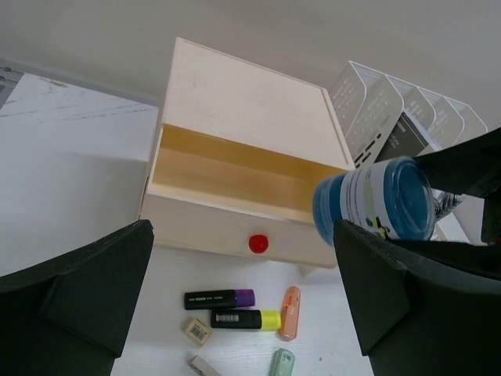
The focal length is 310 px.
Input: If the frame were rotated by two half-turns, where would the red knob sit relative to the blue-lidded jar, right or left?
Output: Left
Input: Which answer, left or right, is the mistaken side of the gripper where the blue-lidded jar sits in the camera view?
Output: Left
